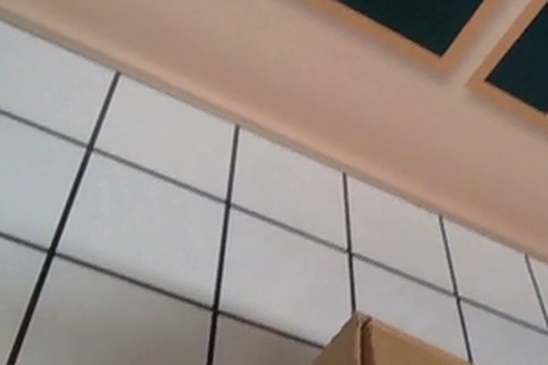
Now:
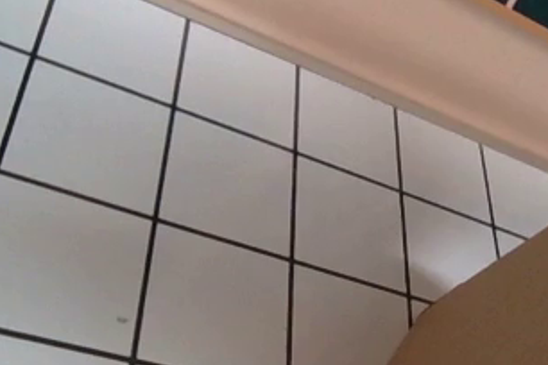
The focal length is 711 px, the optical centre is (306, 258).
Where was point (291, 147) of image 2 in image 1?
[345, 247]
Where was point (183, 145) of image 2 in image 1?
[239, 241]
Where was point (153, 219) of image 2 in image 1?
[213, 310]
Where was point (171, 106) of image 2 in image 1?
[225, 202]
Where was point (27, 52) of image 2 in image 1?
[84, 144]
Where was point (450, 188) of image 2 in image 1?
[503, 296]
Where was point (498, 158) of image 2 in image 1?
[545, 269]
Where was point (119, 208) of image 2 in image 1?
[176, 297]
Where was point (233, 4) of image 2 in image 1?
[279, 115]
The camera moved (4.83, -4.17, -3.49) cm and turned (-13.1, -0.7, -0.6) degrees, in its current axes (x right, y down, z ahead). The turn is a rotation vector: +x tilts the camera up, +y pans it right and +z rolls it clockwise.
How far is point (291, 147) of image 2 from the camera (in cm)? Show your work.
In image 1: (345, 247)
Lens distortion: small
Corrected for the turn = (345, 247) rotated by (13.1, 0.7, 0.6) degrees = (356, 81)
Parallax in y = 81 - 147 = -66 px
Pixels from centre = 81 - 258 = -177 px
Depth = (focal length · move down - pixels from centre · move ahead) / parallax = (711 · (-4.17) - (-177) · (-3.49)) / (-66) = (-2964.87 - 617.73) / (-66) = -3582.6 / (-66) = 54.3 cm
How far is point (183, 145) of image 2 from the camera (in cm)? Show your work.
In image 1: (239, 241)
Lens distortion: small
Corrected for the turn = (239, 241) rotated by (13.1, 0.7, 0.6) degrees = (247, 74)
Parallax in y = 74 - 145 = -71 px
Pixels from centre = 74 - 258 = -184 px
Depth = (focal length · move down - pixels from centre · move ahead) / parallax = (711 · (-4.17) - (-184) · (-3.49)) / (-71) = (-2964.87 - 642.16) / (-71) = -3607.03 / (-71) = 50.8 cm
